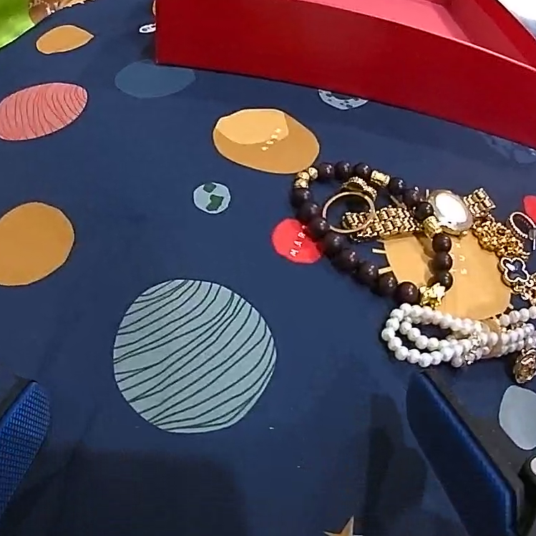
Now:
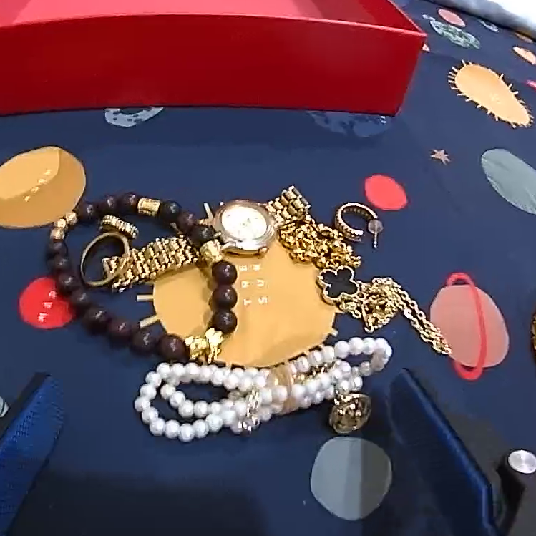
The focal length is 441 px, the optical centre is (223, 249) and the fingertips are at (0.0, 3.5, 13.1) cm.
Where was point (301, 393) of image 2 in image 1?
[505, 341]
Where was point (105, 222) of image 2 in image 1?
[352, 183]
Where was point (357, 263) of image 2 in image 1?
[526, 258]
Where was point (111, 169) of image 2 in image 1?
[334, 141]
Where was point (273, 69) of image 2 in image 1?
[463, 90]
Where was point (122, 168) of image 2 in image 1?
[339, 142]
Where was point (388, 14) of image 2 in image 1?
out of view
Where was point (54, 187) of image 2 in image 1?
[289, 144]
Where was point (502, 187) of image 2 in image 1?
out of view
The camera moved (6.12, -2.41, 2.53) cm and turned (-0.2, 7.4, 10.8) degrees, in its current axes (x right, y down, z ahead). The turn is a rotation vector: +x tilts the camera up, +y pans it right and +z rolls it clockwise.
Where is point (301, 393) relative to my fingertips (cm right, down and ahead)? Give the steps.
Match in image 1: (505, 341)
Lens distortion: too large to triangulate
Depth ≈ 10.9 cm
Right of the camera ≈ 2.0 cm
Down from the camera ≈ 3.8 cm
Offset = (right, down, depth) - fingertips = (2.0, 3.8, 10.9) - (0.0, 3.5, 13.1) = (2.0, 0.3, -2.2) cm
Is that point where the fingertips would close? maybe
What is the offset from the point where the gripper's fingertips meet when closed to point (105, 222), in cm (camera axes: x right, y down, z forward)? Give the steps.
Match in image 1: (352, 183)
Lens distortion: small
With the camera's turn undone = (352, 183) rotated by (0.2, -7.4, -10.8) degrees = (278, 166)
Parallax in x = 278 - 105 = 173 px
Pixels from centre = 278 - 223 = 55 px
Depth = (focal length * move right - pixels from centre * move ahead) / parallax = (441 * 6.12 - 55 * 2.53) / 173 = (2698.92 - 139.15) / 173 = 2559.77 / 173 = 14.8 cm
Right of the camera = (x - centre x) * depth / focal length = (105 - 223) * 14.8 / 441 = -4.0 cm
Down from the camera = (y - centre y) * depth / focal length = (222 - 249) * 14.8 / 441 = -0.9 cm
Offset = (right, down, depth) - fingertips = (-4.0, -0.9, 14.8) - (0.0, 3.5, 13.1) = (-4.0, -4.4, 1.7) cm
Is that point where the fingertips would close? no
